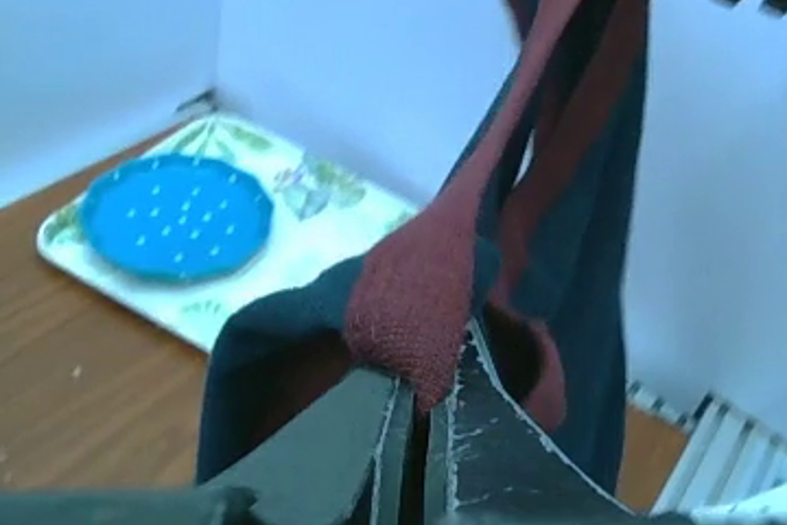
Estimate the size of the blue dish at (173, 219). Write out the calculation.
Real size ≈ 19.4 cm
Edge pixels: (79, 217), (272, 217)
Size in pixels = 272 - 79 = 193 px
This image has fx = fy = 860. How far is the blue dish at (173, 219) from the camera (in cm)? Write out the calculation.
Depth = focal length · real size / size in pixels = 860 · 19.4 / 193 = 86.4 cm
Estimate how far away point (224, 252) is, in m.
0.884
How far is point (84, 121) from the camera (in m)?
0.974
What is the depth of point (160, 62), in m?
1.031
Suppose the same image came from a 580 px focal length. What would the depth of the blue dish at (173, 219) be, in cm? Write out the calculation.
Depth = focal length · real size / size in pixels = 580 · 19.4 / 193 = 58.3 cm
